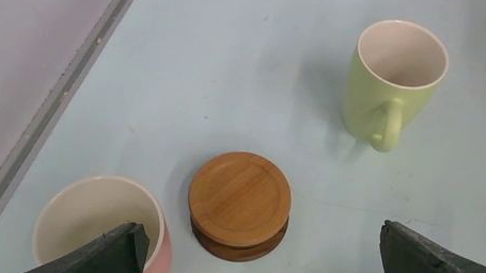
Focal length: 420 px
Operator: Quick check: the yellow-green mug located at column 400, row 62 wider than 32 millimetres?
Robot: Yes.
